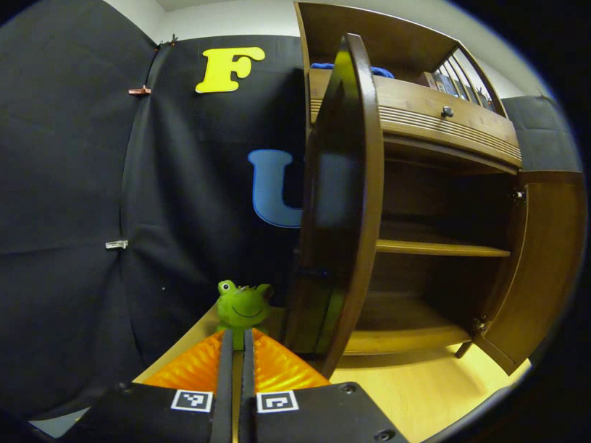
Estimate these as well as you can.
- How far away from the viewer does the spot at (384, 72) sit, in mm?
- Around 407 millimeters.
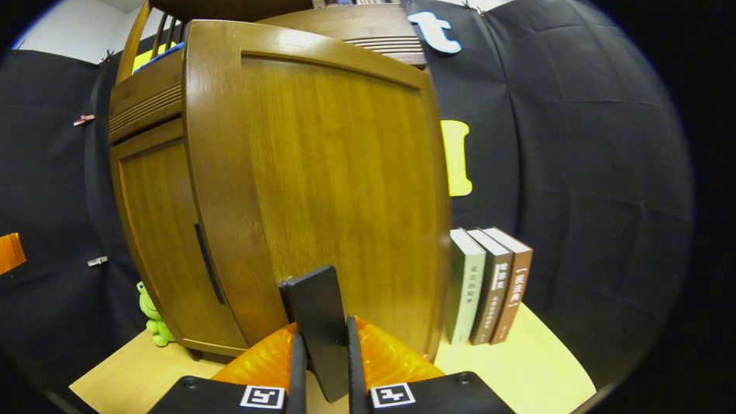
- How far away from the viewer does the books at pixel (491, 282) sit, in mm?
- Around 432 millimeters.
